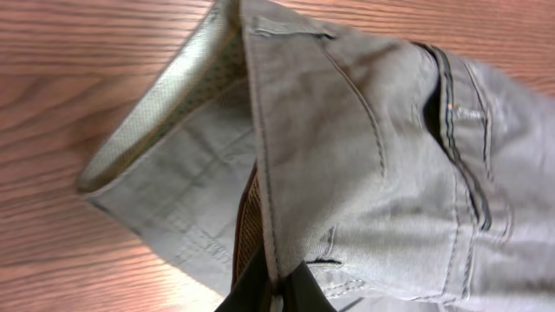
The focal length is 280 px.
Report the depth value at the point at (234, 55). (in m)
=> 0.194
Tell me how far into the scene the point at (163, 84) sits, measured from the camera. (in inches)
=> 7.4
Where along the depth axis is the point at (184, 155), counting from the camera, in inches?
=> 8.0
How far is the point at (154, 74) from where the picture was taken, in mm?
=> 184
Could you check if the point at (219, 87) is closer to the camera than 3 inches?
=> no
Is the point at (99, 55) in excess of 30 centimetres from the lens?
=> no
